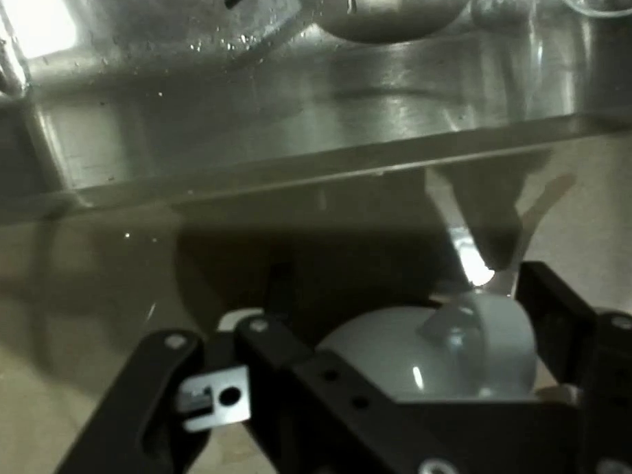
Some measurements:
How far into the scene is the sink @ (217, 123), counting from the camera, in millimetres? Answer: About 307 mm.
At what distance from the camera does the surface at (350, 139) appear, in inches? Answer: About 12.1 in.
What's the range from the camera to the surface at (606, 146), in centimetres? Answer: About 15.3 cm.
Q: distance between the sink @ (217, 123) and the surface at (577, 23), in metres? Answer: About 0.221 m.
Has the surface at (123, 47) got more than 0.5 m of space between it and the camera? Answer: No.
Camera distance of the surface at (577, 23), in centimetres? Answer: About 29.7 cm.
